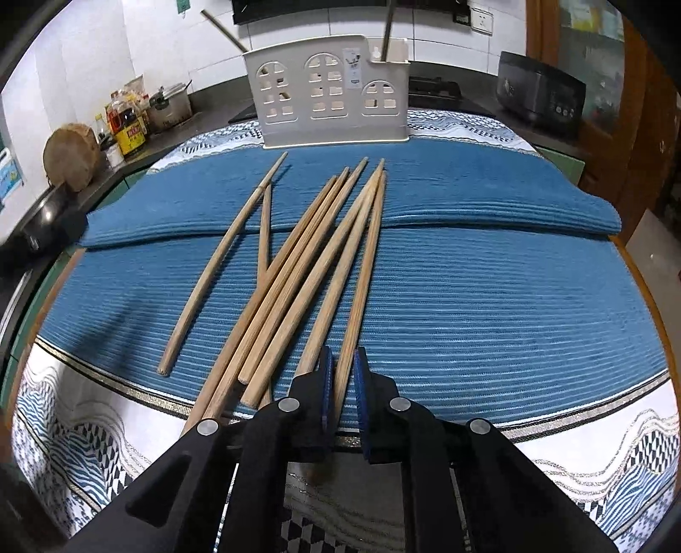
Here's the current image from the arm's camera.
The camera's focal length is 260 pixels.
pot (x, y): (170, 104)
the surface at (170, 281) distance from lens: 178 millimeters.
d(the blue mat at (489, 297), the surface at (417, 269)): 50 millimeters.
the white utensil holder distance from viewpoint: 244 millimeters.
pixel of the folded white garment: Not in frame.
